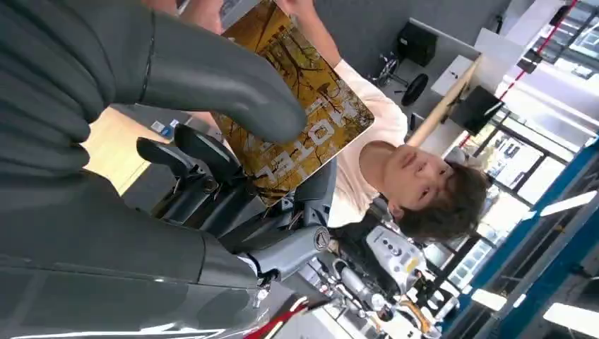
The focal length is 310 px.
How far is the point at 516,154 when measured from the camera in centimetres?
511.8

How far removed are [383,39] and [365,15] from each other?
0.464 m

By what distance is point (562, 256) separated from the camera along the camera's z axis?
3.211 meters

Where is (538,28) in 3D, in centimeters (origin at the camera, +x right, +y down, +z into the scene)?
(342.9, -206.0, 434.8)

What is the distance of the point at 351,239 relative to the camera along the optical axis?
1917 mm

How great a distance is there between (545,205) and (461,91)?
3598 millimetres

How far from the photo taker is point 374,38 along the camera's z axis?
250.4cm

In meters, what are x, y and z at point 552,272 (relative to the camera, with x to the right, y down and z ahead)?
(2.668, 1.070, 3.194)

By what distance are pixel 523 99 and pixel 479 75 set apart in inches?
131.97

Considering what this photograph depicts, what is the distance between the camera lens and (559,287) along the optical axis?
3147 mm

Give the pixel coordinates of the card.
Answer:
[301, 106]

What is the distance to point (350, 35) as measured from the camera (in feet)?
7.359

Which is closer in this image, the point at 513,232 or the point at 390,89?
the point at 390,89

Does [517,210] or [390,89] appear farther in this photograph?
[517,210]

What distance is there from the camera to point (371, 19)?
2.310 meters

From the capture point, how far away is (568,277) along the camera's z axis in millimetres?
3152

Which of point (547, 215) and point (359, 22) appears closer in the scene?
point (359, 22)

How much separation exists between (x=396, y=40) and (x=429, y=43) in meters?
0.295
